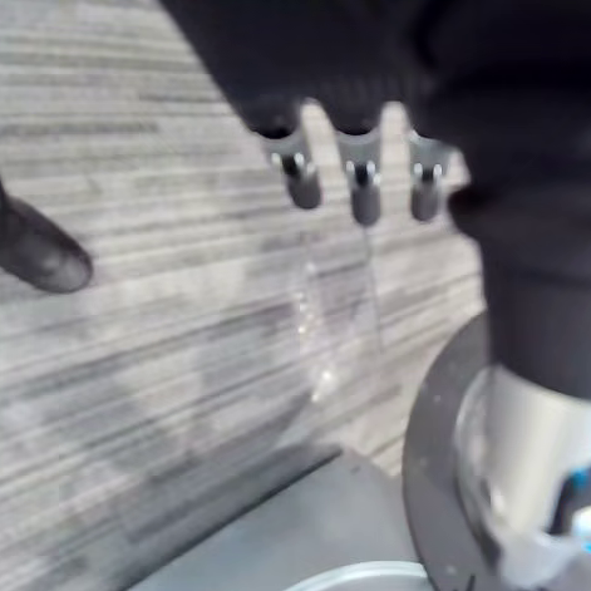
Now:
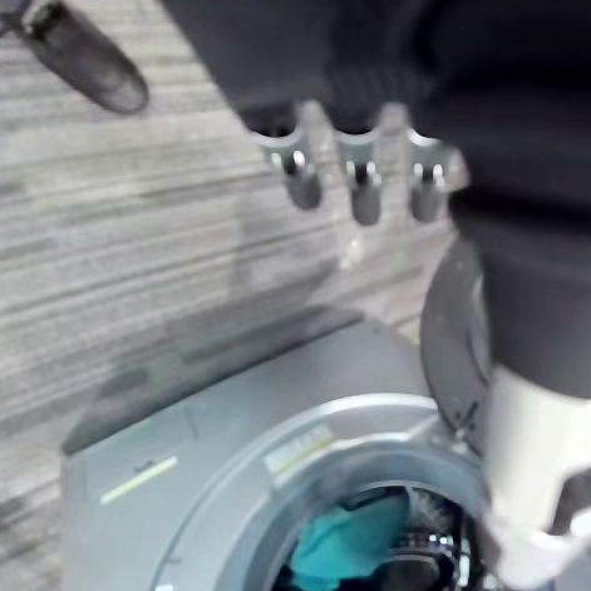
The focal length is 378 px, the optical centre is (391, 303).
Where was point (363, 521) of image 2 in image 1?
out of view
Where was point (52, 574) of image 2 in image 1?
out of view
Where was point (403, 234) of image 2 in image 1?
[378, 355]
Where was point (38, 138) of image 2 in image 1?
out of view
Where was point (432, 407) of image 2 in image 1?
[422, 575]
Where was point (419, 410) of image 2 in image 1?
[409, 582]
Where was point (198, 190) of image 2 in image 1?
[153, 348]
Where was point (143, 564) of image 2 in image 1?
out of view
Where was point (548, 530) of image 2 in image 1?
on the gripper
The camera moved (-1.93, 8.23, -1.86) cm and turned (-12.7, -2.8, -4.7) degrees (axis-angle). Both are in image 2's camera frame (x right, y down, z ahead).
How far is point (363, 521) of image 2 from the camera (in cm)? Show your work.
Same point in image 1: out of view, so can't triangulate
Depth by eye ≈ 49.9 cm
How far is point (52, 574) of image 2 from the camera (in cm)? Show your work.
Same point in image 1: out of view, so can't triangulate
Depth by eye ≈ 61.4 cm
